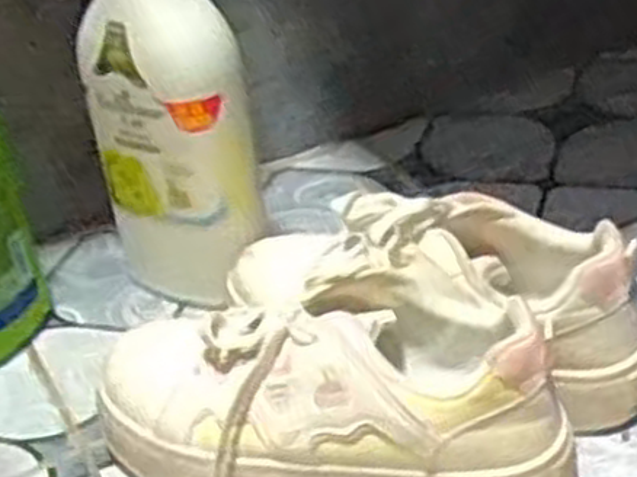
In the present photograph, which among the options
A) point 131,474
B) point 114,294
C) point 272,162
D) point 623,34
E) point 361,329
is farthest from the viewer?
point 623,34

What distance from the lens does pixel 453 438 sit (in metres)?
0.495

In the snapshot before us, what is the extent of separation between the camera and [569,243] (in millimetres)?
590

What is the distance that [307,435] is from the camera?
0.518m

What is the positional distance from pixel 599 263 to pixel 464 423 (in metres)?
0.112

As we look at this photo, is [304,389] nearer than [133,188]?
Yes

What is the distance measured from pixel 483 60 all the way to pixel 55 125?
1.213 feet

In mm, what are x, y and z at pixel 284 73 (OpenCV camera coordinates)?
(-26, -127, 845)

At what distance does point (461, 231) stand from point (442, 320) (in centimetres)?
7.3

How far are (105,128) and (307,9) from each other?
23.8 centimetres

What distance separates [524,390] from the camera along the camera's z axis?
493mm

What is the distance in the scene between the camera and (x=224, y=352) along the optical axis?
53.7 centimetres

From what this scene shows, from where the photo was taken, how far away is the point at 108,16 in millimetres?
632

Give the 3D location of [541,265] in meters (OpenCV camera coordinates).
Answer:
(0.125, 0.015, 0.606)

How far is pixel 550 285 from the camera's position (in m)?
0.612

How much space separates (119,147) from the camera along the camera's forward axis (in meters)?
0.671

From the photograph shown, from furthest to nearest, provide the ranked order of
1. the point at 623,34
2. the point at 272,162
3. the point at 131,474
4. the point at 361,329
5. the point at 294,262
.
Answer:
the point at 623,34 > the point at 272,162 > the point at 294,262 > the point at 131,474 > the point at 361,329

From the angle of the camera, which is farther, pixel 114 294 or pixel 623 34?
pixel 623 34

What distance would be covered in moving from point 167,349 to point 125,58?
0.178 meters

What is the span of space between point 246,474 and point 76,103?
335 mm

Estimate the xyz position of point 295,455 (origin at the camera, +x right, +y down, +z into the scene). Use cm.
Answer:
(-1.1, 10.4, 52.5)

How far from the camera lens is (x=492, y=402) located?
48.6 cm
